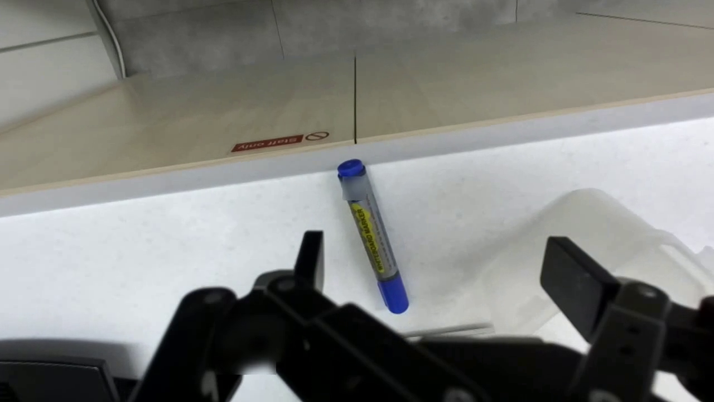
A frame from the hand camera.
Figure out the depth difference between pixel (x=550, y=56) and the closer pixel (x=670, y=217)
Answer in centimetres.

24.9 cm

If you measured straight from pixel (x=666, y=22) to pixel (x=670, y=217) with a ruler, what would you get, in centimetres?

52.6 cm

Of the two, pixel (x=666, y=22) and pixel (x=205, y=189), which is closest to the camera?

pixel (x=205, y=189)

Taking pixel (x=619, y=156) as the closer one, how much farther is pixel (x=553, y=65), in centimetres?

22.9 cm

